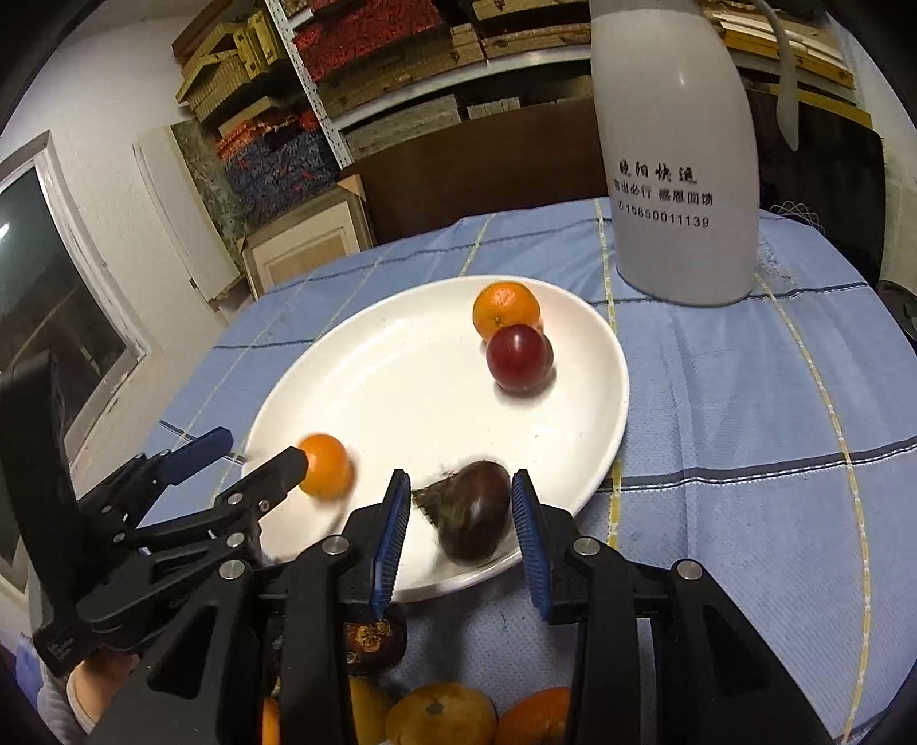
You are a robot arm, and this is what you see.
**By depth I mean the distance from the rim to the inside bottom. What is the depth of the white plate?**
0.033 m.

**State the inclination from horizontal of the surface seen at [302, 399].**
42 deg.

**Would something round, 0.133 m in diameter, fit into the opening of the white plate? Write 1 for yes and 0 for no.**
1

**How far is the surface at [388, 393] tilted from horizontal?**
1 deg.

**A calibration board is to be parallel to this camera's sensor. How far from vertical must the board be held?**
40 deg.

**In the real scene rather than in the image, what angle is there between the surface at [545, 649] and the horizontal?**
0 deg.

